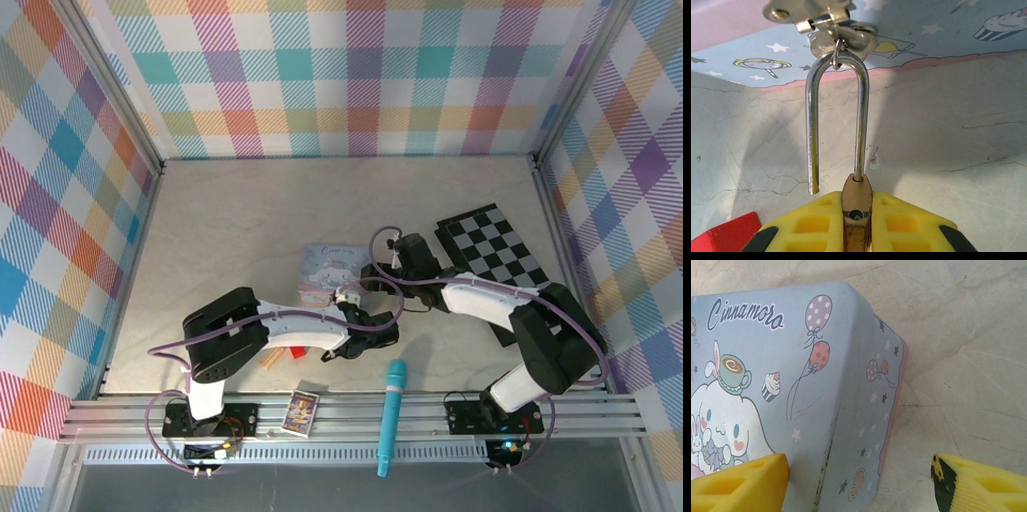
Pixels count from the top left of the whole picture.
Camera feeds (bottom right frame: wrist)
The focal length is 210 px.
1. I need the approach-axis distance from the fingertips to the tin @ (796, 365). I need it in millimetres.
21
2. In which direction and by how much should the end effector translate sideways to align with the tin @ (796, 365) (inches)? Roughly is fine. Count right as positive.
-1
